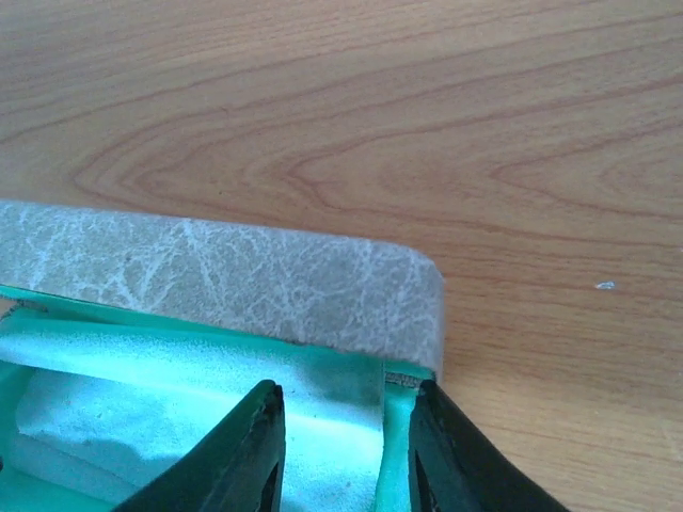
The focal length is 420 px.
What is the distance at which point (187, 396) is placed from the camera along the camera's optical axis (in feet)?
0.428

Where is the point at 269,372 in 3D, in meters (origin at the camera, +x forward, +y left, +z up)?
(0.118, 0.020, -0.034)

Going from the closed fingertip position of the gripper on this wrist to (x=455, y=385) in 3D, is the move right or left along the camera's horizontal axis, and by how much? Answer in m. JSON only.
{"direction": "right", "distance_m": 0.033}

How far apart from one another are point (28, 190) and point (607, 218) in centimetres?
22.4

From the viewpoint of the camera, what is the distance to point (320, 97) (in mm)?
146

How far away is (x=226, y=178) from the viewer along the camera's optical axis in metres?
0.154

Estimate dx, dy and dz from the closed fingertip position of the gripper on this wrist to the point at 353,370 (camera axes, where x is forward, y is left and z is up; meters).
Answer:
(0.018, -0.002, 0.001)

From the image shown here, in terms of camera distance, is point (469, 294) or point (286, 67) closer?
point (469, 294)

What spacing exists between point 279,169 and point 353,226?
0.035m

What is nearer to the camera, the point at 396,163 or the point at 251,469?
the point at 251,469

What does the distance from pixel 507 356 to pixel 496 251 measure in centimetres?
3.1

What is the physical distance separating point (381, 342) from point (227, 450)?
0.042 meters

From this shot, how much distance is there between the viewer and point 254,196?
0.150 m

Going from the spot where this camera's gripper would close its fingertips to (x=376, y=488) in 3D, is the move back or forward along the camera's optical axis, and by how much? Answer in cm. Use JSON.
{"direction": "forward", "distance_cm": 2.4}

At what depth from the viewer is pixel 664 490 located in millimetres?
108

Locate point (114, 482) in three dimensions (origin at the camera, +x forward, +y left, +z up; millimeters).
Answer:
(137, 75, -76)

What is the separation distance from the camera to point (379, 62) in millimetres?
141

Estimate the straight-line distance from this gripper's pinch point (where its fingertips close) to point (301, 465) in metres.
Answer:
0.044

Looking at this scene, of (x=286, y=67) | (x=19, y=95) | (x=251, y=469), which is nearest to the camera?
(x=251, y=469)

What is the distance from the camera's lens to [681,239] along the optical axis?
0.112 m

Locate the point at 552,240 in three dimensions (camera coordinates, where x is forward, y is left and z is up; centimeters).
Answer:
(12.1, -6.1, 0.4)

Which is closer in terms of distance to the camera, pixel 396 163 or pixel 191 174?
pixel 396 163

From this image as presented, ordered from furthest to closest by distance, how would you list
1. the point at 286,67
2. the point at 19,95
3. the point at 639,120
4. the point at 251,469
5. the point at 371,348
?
1. the point at 19,95
2. the point at 286,67
3. the point at 639,120
4. the point at 371,348
5. the point at 251,469

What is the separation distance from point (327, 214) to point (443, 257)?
0.041 meters

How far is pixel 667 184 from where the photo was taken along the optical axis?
0.114 metres

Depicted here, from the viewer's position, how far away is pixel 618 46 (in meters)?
0.121
